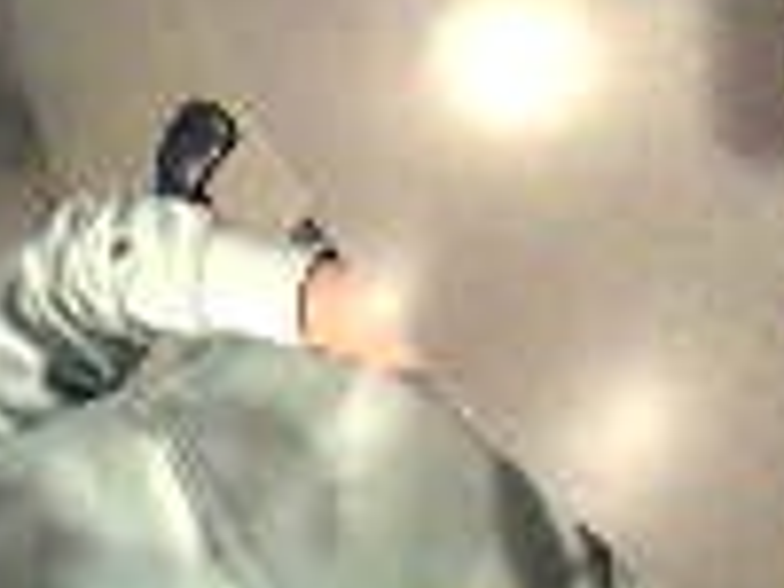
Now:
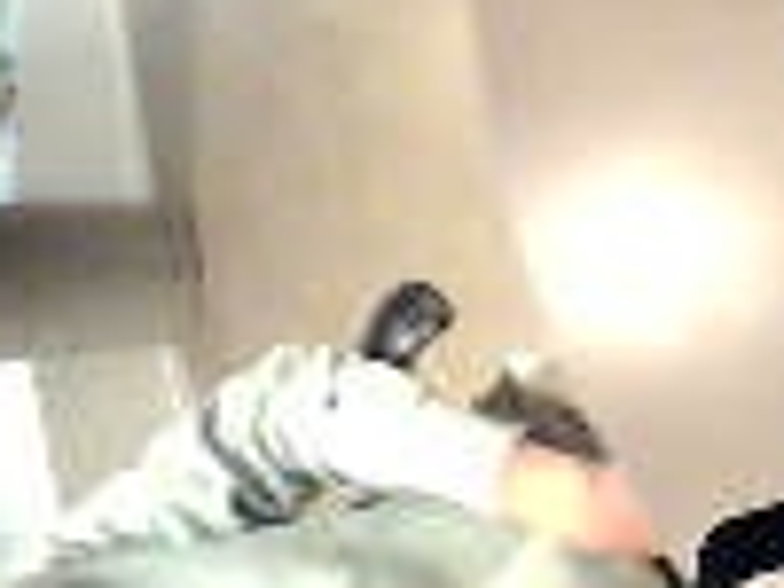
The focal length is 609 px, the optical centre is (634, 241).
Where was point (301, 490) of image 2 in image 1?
[120, 355]
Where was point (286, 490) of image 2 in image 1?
[103, 357]
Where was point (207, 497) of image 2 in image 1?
[24, 382]
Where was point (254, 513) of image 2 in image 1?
[74, 388]
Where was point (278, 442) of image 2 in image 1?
[78, 304]
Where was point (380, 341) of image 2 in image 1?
[172, 175]
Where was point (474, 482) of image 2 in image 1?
[279, 309]
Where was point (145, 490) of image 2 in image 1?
out of view
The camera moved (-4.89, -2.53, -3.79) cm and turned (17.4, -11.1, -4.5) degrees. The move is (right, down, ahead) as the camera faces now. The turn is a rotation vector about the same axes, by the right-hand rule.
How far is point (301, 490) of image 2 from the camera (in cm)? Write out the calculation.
In image 1: (120, 355)
Lens distortion: too large to triangulate
Depth ≈ 41.3 cm
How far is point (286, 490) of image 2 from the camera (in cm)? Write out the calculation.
In image 1: (103, 357)
Lens distortion: too large to triangulate
Depth ≈ 40.2 cm
